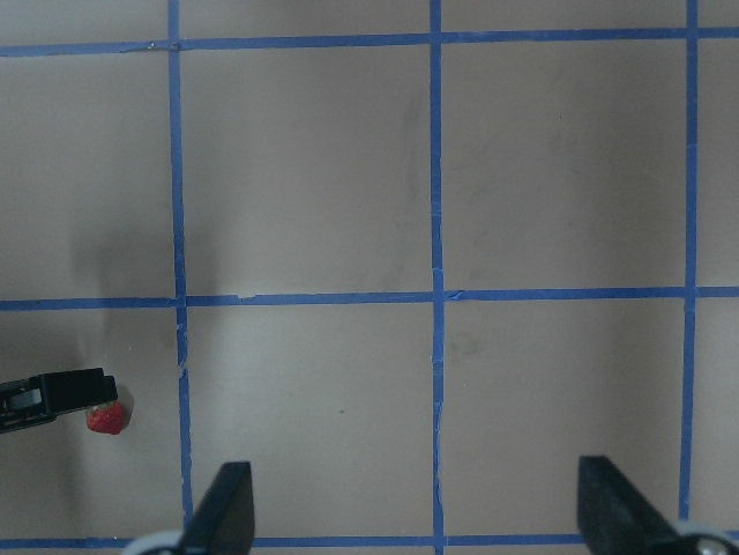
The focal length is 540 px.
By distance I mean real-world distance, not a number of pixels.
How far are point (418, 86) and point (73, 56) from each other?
31.7 centimetres

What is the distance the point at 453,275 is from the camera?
0.499m

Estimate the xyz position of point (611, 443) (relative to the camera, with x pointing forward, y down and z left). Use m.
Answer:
(0.508, 0.155, -0.228)

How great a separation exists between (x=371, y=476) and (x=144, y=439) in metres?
0.219

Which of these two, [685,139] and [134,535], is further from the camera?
[134,535]

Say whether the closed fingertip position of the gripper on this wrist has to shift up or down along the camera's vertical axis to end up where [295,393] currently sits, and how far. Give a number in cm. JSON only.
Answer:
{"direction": "down", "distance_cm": 5.0}

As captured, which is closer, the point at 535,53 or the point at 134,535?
the point at 535,53

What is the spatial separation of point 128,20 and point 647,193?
50.0 centimetres

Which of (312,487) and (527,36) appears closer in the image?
(527,36)

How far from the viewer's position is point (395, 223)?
1.629 feet

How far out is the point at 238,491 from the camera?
0.434ft

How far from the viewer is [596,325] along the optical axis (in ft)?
1.643

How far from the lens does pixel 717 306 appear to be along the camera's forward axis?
1.631 ft

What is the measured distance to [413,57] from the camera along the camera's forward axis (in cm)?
48.6

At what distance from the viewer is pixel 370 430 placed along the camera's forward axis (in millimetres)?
510

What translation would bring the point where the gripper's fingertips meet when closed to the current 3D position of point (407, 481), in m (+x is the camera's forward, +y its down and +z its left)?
(0.353, 0.136, -0.022)

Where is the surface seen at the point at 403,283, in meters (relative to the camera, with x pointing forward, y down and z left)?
(0.500, 0.004, -0.030)

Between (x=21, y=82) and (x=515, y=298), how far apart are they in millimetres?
499

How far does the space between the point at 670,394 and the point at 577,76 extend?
30.7 centimetres

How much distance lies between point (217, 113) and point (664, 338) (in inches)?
18.25

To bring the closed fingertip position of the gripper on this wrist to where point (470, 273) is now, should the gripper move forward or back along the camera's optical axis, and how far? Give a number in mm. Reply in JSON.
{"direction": "forward", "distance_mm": 338}

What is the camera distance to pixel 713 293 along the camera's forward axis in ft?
1.627

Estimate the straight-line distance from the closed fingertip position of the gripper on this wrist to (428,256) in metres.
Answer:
0.350

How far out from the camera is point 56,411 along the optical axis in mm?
376

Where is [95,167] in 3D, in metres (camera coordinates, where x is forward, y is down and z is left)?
(0.496, -0.104, 0.255)
